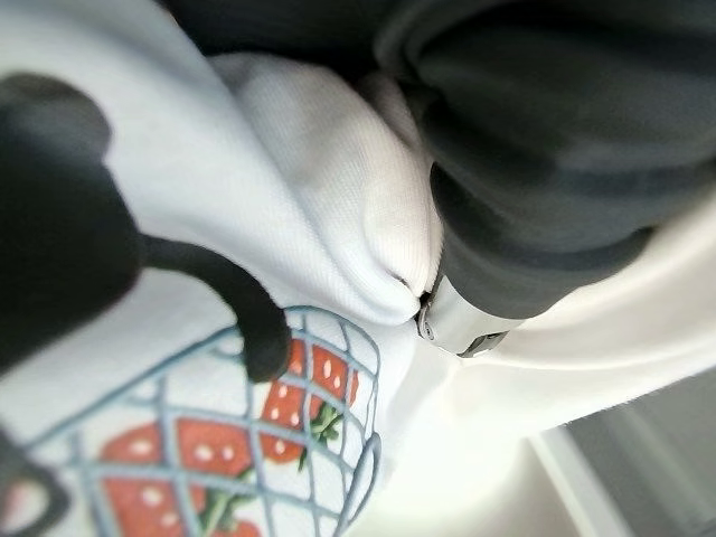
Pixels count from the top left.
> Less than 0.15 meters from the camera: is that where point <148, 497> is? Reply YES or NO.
YES
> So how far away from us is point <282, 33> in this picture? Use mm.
78 millimeters
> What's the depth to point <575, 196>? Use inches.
2.5 inches
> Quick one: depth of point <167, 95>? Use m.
0.065 meters
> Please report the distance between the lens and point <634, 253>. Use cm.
8.2 centimeters
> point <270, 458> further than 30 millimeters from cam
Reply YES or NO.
YES
